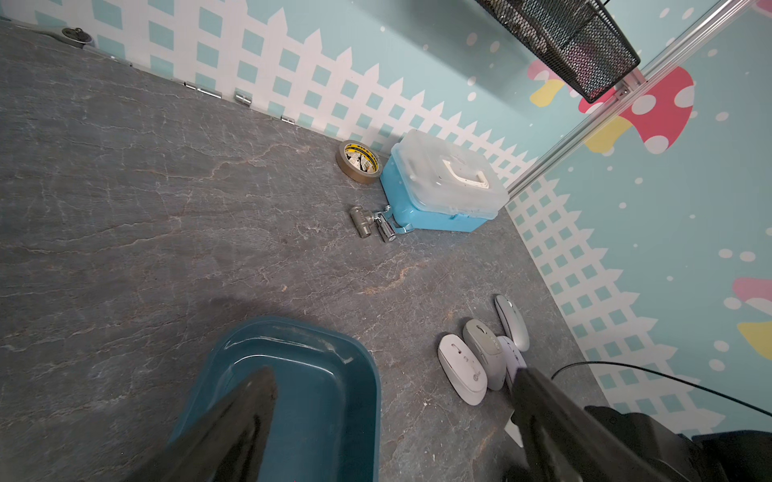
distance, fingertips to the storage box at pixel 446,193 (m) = 0.433
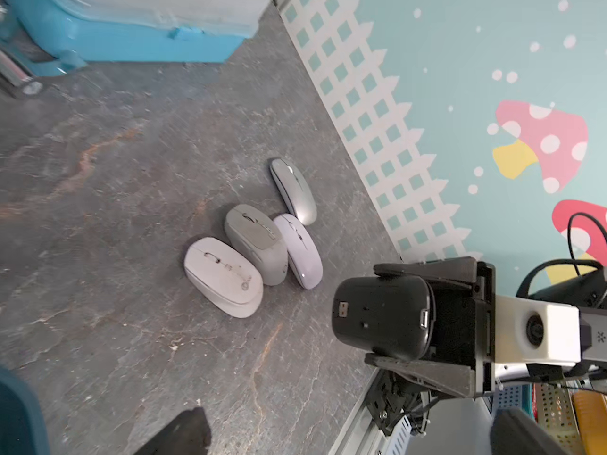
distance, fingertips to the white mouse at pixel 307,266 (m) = 0.370
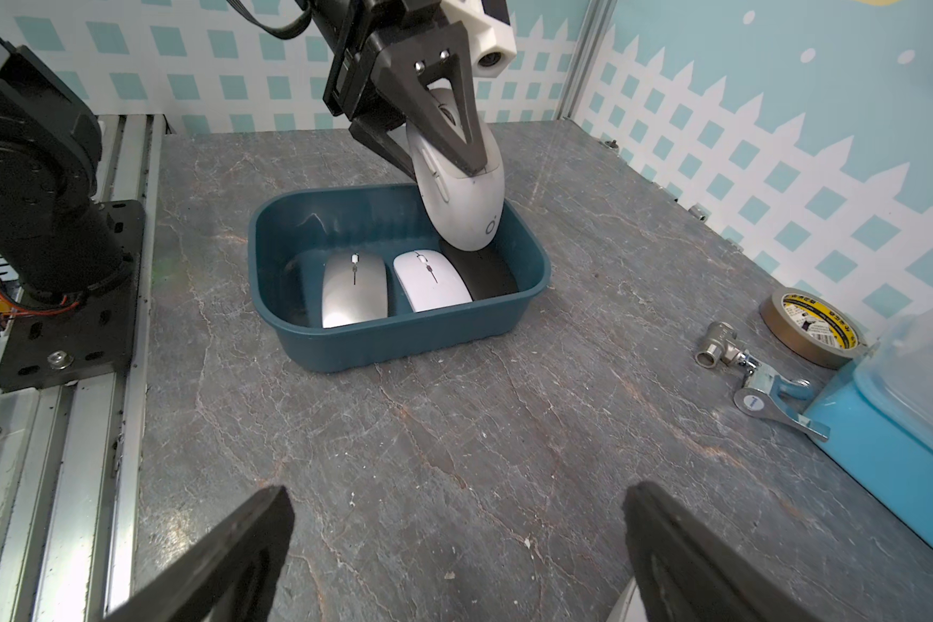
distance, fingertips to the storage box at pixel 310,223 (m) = 0.328
